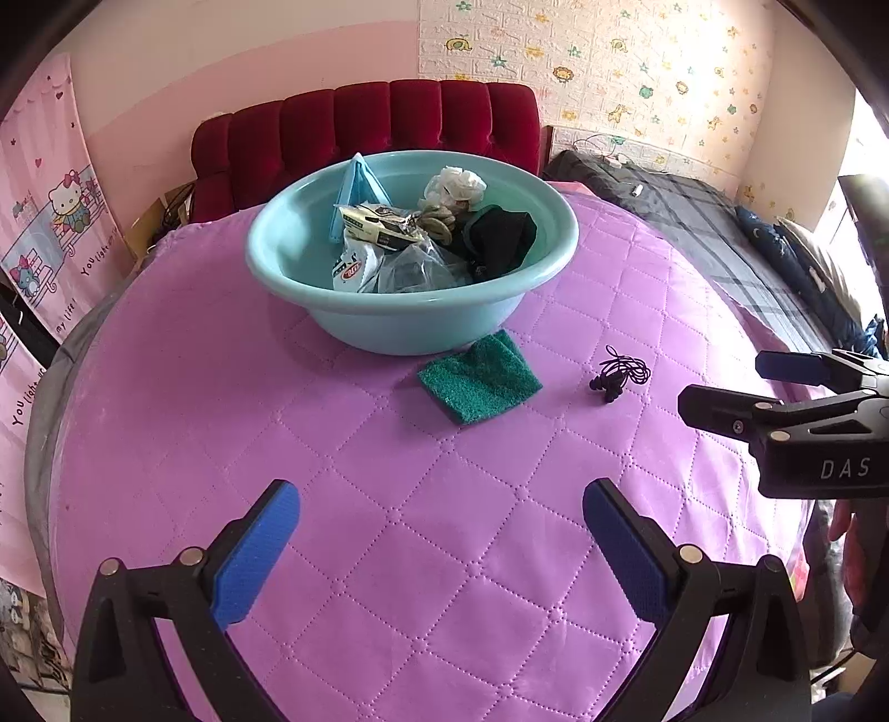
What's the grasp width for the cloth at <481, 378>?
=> Probably around 73 mm.
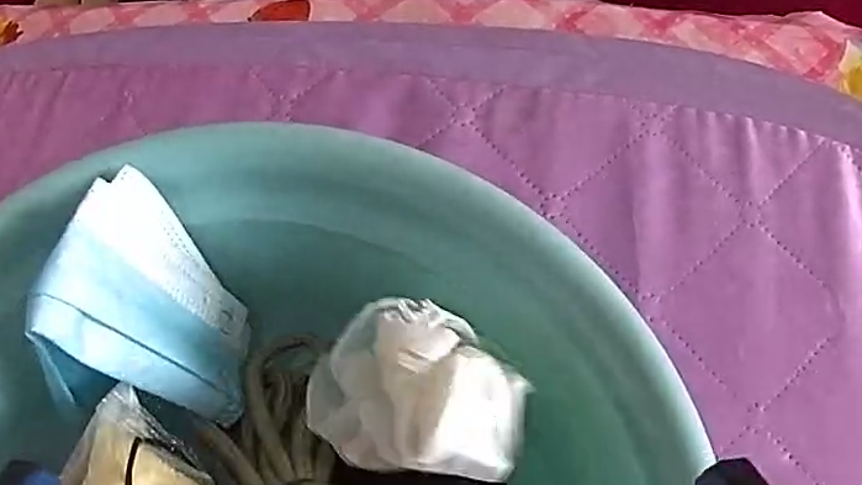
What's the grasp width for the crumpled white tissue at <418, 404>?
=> Probably around 43 mm.
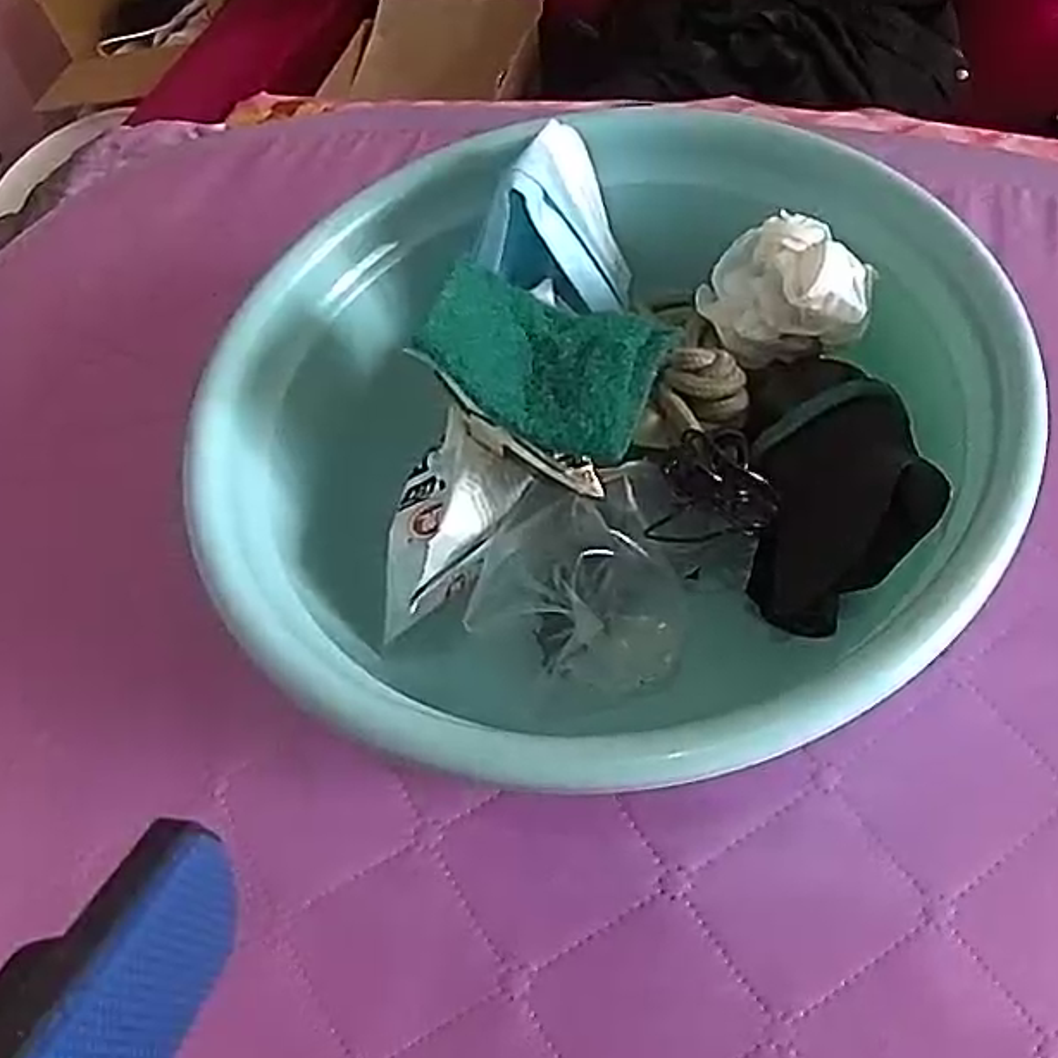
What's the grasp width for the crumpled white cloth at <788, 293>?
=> Probably around 56 mm.
